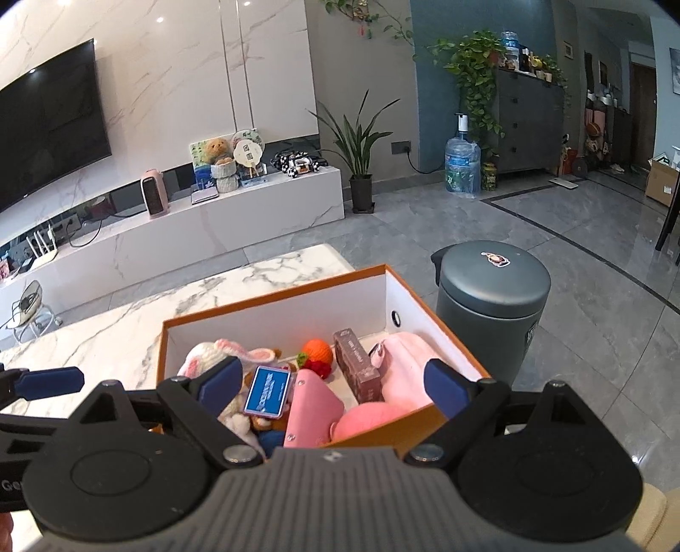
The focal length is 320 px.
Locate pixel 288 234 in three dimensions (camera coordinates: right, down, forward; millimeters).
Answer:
(-259, -288, 1737)

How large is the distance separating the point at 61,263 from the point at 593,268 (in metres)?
2.730

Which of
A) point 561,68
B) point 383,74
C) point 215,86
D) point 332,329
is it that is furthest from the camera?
point 561,68

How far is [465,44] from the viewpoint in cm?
167.1

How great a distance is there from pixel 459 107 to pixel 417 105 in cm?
40.7

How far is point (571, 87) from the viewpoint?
239.8cm

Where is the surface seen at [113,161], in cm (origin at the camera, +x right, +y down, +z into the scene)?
(-121.3, -68.5, 132.7)

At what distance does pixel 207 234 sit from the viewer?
1537 mm

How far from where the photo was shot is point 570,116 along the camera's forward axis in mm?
2546

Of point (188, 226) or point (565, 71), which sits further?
point (565, 71)

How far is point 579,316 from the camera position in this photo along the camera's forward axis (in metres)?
0.962

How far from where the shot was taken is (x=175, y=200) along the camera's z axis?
1.589 metres

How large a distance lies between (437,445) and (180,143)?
1.845 m

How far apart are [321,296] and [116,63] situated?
176.7cm

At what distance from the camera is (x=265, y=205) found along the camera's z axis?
1.609 metres

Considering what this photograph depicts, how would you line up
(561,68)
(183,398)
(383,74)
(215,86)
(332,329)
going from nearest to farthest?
(183,398) < (332,329) < (215,86) < (383,74) < (561,68)

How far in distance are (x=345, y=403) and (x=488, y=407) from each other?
311 mm

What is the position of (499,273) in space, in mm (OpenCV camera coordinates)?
(318, -25, 564)

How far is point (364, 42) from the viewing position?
1.569m

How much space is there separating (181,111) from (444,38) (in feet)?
6.101

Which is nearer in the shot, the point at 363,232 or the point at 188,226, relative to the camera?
the point at 188,226

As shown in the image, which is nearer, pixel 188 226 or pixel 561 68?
pixel 188 226

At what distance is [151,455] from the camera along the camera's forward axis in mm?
50
